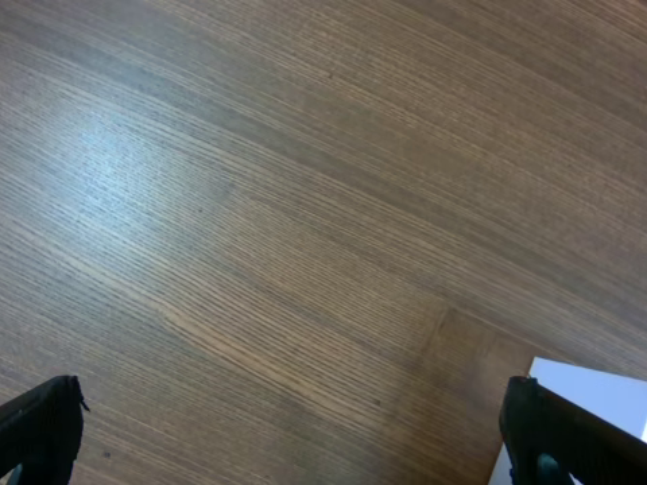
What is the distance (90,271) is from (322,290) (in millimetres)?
147

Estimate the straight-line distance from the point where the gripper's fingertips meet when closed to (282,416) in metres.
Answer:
0.193

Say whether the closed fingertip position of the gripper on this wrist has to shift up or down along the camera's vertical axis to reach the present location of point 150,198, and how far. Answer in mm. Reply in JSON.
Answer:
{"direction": "up", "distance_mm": 62}

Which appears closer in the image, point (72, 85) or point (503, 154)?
point (72, 85)

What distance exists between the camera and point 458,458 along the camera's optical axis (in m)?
0.285

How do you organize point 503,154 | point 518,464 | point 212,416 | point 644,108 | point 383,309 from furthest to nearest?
point 644,108 → point 503,154 → point 383,309 → point 212,416 → point 518,464

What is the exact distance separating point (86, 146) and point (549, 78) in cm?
33.2

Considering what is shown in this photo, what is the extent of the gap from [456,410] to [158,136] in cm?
26.5

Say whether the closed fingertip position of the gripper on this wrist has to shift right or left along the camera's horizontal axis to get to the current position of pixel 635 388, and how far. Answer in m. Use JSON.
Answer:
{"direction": "right", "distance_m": 0.159}

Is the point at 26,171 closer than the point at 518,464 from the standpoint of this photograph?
No

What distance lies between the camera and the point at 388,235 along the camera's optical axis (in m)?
0.298

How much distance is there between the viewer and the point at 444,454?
284 mm

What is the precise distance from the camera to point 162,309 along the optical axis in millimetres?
269

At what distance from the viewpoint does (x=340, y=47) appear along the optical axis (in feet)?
1.024

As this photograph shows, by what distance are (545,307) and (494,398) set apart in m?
0.071

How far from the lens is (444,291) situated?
299mm

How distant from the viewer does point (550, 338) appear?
12.01 inches

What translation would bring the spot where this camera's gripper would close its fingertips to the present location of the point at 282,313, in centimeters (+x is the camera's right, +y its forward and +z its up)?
(-2.0, 18.5, -1.1)

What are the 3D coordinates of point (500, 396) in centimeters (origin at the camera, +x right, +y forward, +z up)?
(11.6, 29.4, -10.2)

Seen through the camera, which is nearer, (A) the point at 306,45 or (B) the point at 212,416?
(B) the point at 212,416

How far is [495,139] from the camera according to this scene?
1.050ft

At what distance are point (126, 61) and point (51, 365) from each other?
0.203 meters

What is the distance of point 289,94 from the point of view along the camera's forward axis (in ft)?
0.989

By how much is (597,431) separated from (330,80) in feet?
0.918

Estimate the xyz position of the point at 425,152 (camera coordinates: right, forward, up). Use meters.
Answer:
(0.070, 0.310, 0.063)

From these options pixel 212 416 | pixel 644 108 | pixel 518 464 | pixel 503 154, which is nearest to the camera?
pixel 518 464

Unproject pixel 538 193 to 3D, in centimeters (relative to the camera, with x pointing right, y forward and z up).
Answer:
(15.2, 31.9, 3.5)
